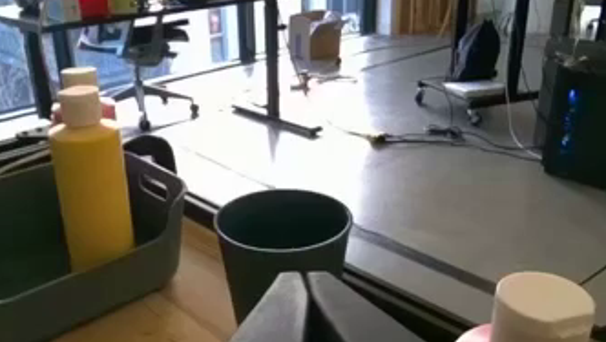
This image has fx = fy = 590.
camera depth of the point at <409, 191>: 2.65 meters
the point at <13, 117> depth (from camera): 3.33 meters
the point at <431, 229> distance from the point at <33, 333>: 2.07 meters
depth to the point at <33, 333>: 0.39 meters
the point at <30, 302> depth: 0.38 meters
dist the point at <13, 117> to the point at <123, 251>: 3.31 meters
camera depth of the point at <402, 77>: 4.39 meters
